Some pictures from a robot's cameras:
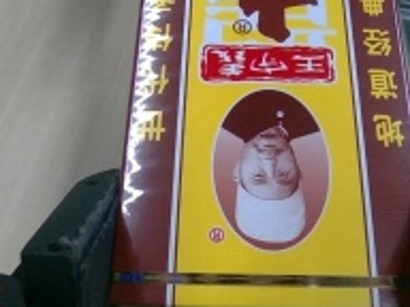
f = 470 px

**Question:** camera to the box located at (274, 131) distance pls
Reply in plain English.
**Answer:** The box located at (274, 131) appears at a camera distance of 0.08 meters.

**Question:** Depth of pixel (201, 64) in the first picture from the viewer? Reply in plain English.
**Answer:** The distance from the camera to pixel (201, 64) in the first picture is 0.09 meters.

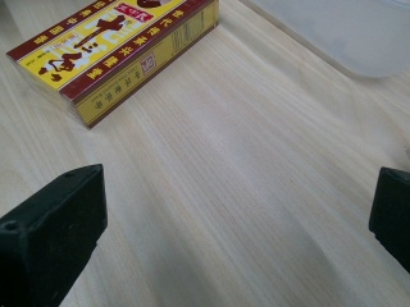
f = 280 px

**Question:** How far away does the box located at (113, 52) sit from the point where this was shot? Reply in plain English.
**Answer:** The distance from the camera to the box located at (113, 52) is 0.15 meters.

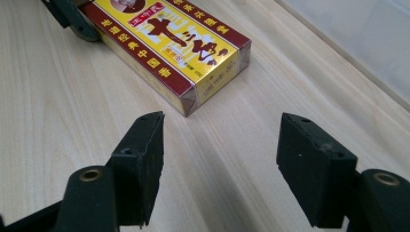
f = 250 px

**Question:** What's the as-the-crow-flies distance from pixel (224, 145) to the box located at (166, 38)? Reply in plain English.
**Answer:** Taking depth into account, pixel (224, 145) and the box located at (166, 38) are 0.08 meters apart.

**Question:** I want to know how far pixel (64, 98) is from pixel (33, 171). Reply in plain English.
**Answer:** Pixel (64, 98) and pixel (33, 171) are 0.05 meters apart.

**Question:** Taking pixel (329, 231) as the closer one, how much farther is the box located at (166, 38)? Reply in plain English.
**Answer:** Depth-wise, the box located at (166, 38) exceeds pixel (329, 231) by 0.04 meters.

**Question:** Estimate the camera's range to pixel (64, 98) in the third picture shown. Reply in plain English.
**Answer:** From the lens, pixel (64, 98) in the third picture shown is about 0.17 meters away.

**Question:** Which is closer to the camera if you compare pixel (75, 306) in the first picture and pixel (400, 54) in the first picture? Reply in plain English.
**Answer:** Of the two, pixel (75, 306) in the first picture and pixel (400, 54) in the first picture, the one nearest the camera is pixel (75, 306) in the first picture.

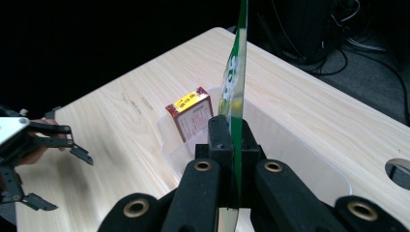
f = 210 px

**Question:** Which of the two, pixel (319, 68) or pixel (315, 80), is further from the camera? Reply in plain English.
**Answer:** For pixel (319, 68) versus pixel (315, 80), the deeper object is pixel (319, 68).

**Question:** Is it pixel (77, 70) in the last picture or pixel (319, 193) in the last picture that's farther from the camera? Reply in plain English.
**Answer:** Between pixel (77, 70) in the last picture and pixel (319, 193) in the last picture, the one lying at greater depth is pixel (77, 70) in the last picture.

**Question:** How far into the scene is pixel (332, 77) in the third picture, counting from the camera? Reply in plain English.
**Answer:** Pixel (332, 77) in the third picture lies at roughly 0.16 meters from the camera.

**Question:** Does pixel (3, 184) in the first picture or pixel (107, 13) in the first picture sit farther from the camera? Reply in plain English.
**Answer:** Of the two, pixel (3, 184) in the first picture and pixel (107, 13) in the first picture, the farther is pixel (107, 13) in the first picture.

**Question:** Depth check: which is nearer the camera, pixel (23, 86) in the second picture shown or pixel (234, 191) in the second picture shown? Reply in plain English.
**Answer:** Of pixel (23, 86) in the second picture shown and pixel (234, 191) in the second picture shown, the lower depth value goes to pixel (234, 191) in the second picture shown.

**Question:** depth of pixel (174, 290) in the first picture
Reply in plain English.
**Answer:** The distance from the camera to pixel (174, 290) in the first picture is 0.07 meters.

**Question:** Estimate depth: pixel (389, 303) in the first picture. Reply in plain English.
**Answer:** Pixel (389, 303) in the first picture lies at roughly 0.07 meters from the camera.

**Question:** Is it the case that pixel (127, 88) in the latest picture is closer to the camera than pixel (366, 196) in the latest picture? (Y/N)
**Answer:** N

